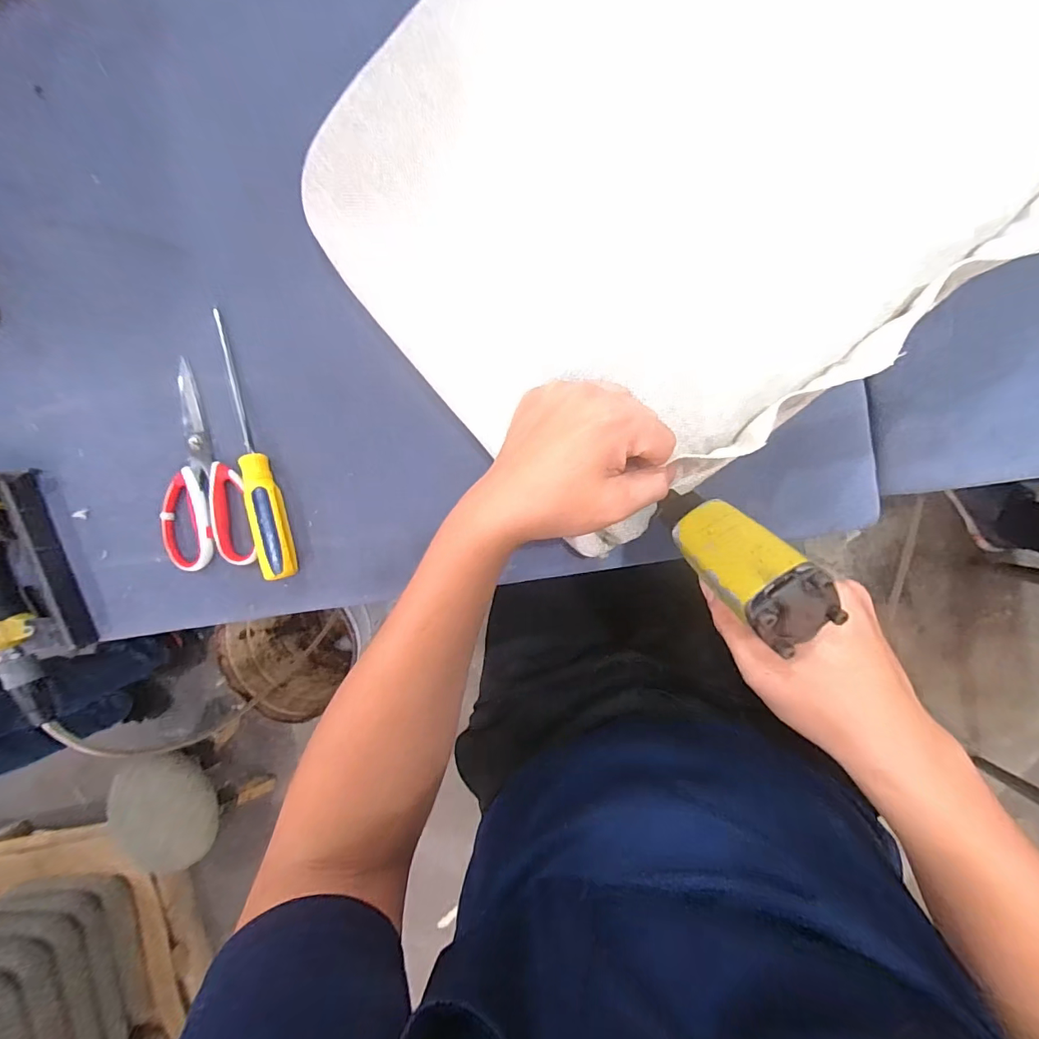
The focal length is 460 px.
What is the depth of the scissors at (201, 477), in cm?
43.4
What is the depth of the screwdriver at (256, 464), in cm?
41.1
